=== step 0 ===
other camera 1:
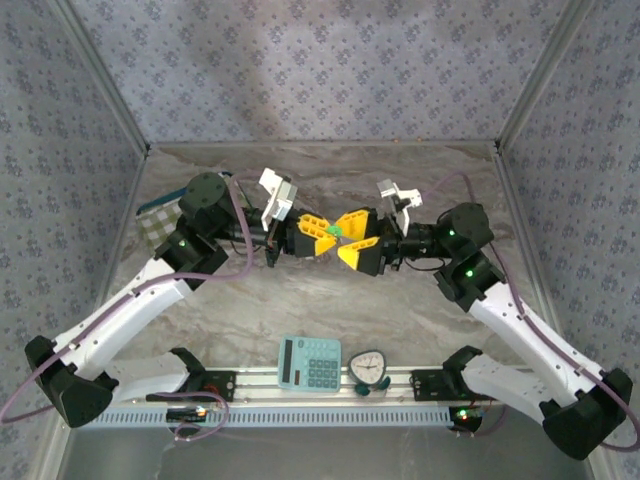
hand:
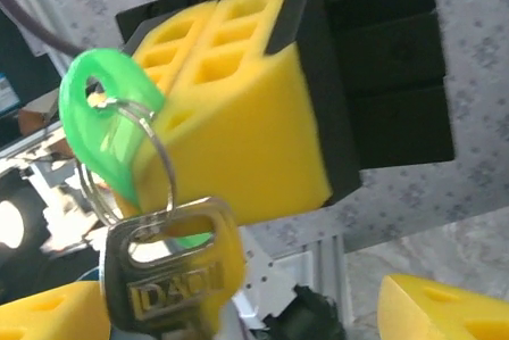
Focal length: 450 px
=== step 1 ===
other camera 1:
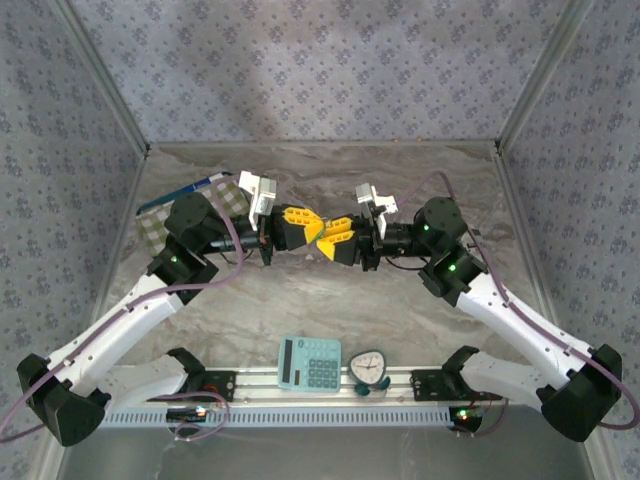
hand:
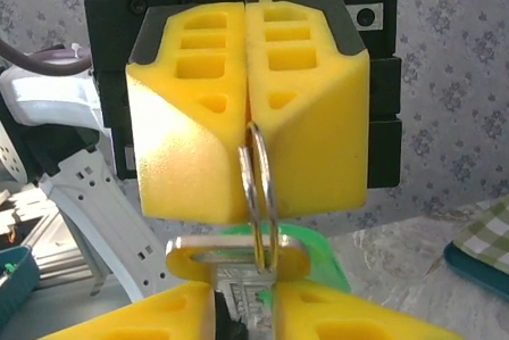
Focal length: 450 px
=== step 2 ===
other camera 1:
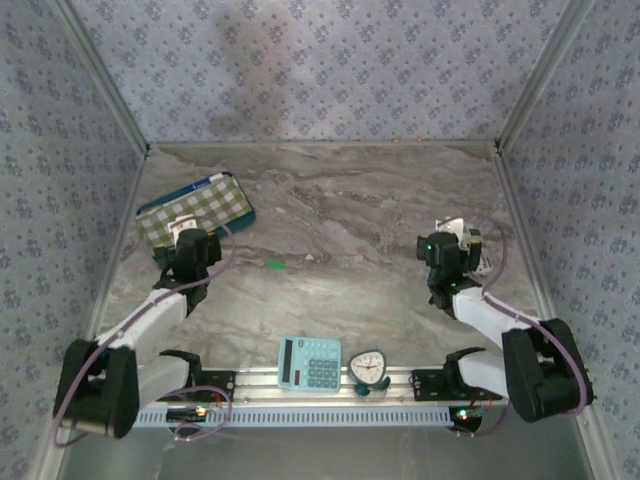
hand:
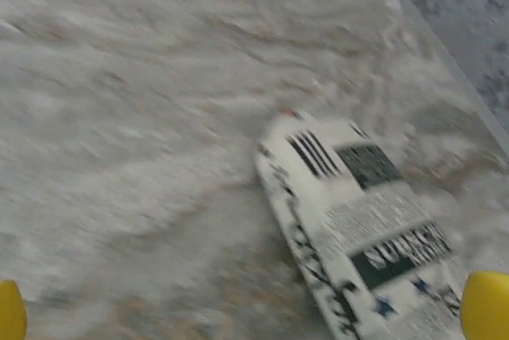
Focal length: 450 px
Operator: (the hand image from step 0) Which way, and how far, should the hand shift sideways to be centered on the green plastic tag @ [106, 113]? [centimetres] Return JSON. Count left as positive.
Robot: {"left_cm": 2.2}
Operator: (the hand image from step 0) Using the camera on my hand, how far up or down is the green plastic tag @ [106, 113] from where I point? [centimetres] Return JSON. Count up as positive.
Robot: {"up_cm": 4.4}
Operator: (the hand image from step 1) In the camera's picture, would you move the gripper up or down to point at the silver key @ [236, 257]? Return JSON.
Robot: {"result": "up"}
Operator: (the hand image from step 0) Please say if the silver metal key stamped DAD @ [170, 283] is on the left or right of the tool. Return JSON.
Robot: {"result": "left"}
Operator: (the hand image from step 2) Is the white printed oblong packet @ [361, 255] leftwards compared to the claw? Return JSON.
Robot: {"result": false}
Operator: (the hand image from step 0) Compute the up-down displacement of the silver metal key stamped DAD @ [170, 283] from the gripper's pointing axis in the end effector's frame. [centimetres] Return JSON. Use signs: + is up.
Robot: {"up_cm": 1.8}
